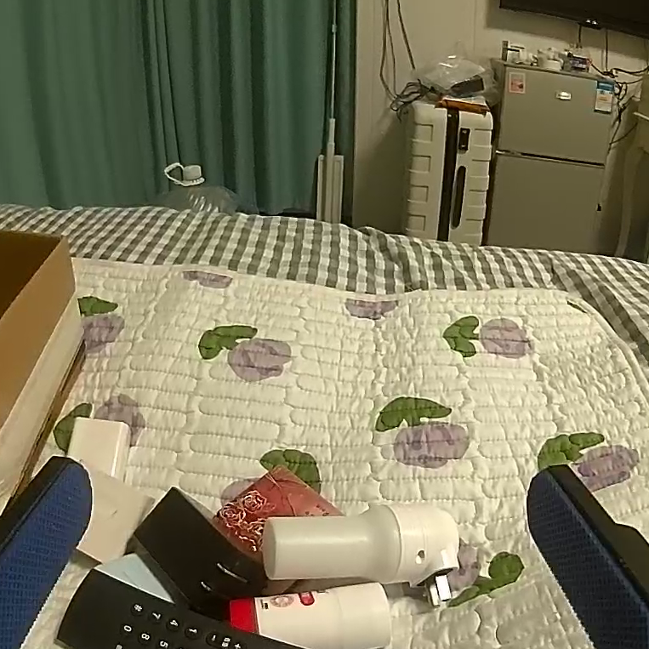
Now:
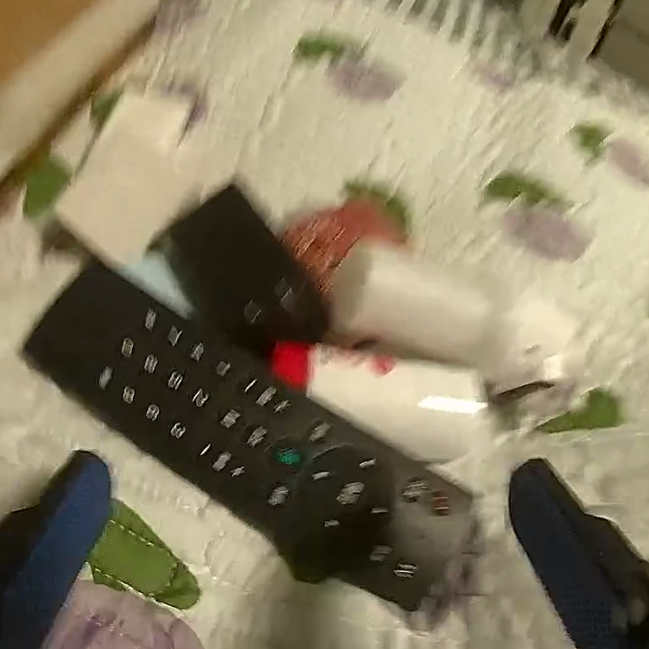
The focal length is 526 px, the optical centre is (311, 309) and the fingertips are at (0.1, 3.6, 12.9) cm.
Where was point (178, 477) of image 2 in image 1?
out of view
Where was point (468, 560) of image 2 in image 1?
out of view
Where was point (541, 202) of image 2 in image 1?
[426, 415]
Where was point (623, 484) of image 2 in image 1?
[516, 627]
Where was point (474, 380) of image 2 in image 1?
[381, 589]
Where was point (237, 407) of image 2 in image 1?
out of view
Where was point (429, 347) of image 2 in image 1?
[338, 577]
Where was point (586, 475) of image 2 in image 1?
[488, 629]
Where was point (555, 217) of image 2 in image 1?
[440, 423]
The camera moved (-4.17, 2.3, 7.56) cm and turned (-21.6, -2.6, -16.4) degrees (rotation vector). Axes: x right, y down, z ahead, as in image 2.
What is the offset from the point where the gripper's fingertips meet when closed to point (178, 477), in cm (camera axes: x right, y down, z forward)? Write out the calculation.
Same point in image 1: out of view, so can't triangulate
Estimated depth ≈ 14.4 cm
Right of the camera ≈ -3.9 cm
Down from the camera ≈ 4.9 cm
Offset = (right, down, depth) - fingertips = (-3.9, 4.9, 14.4) - (0.1, 3.6, 12.9) = (-4.0, 1.3, 1.5) cm
Between the fingers? maybe
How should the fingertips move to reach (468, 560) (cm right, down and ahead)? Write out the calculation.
Same point in image 1: out of view, so can't triangulate
Estimated depth ≈ 13.8 cm
Right of the camera ≈ 4.6 cm
Down from the camera ≈ 7.4 cm
Offset = (right, down, depth) - fingertips = (4.6, 7.4, 13.8) - (0.1, 3.6, 12.9) = (4.5, 3.8, 0.9) cm
Between the fingers? no
